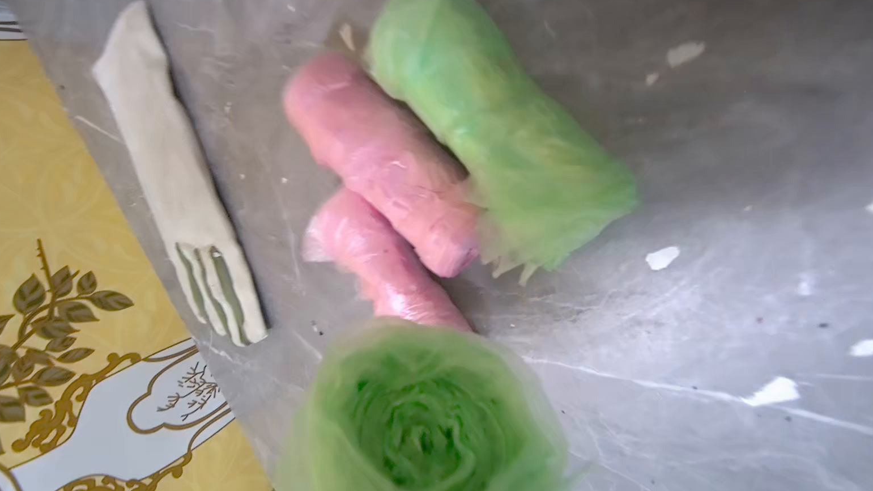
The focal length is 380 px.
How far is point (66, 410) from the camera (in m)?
0.435
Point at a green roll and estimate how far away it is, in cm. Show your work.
Position in the image: (552, 190)
Edges: (387, 3), (580, 245)
Span in pixels = √((580 - 387)² + (245 - 3)²) = 310 px
Physical span ≈ 9.8 cm
Distance = focal length × physical span / span in pixels = 380 × 9.8 / 310 = 12.0 cm
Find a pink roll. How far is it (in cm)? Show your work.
Position in the image: (367, 138)
Edges: (297, 72), (477, 247)
Span in pixels = √((477 - 297)² + (247 - 72)²) = 251 px
Physical span ≈ 10.2 cm
Distance = focal length × physical span / span in pixels = 380 × 10.2 / 251 = 15.4 cm
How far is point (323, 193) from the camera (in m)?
0.230
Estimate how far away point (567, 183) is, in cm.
11.5
